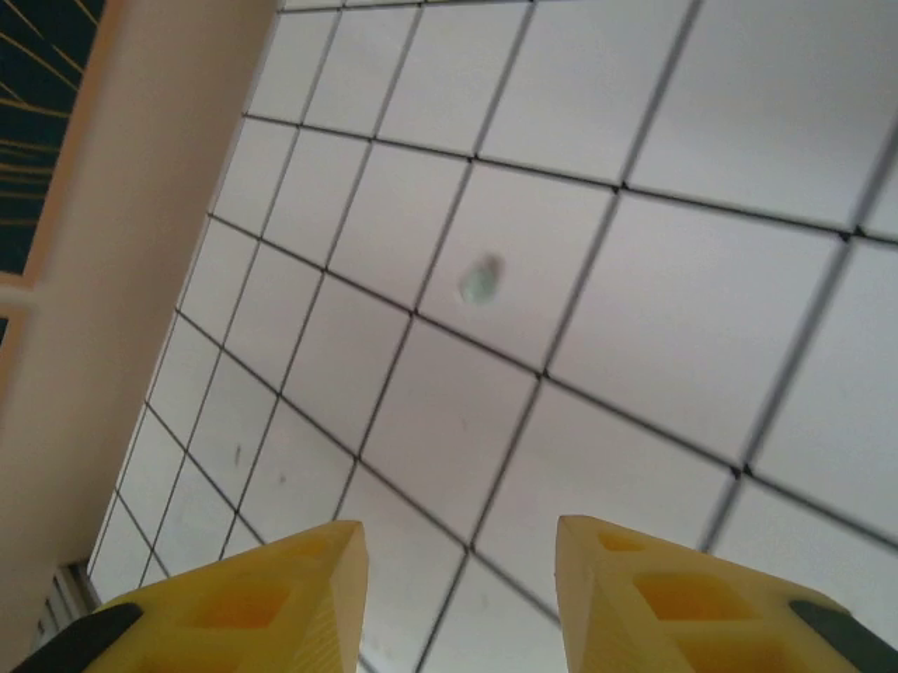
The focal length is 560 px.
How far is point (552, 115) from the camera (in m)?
0.303
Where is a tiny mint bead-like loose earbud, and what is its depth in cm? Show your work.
Location: (479, 279)
Edges: (465, 302), (502, 259)
Apparent span = √((502 - 465)² + (302 - 259)²) = 57 px
Physical span ≈ 3.2 cm
Distance = focal length × physical span / apparent span = 560 × 3.2 / 57 = 31.4 cm
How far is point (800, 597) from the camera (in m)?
0.063
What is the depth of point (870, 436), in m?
0.196
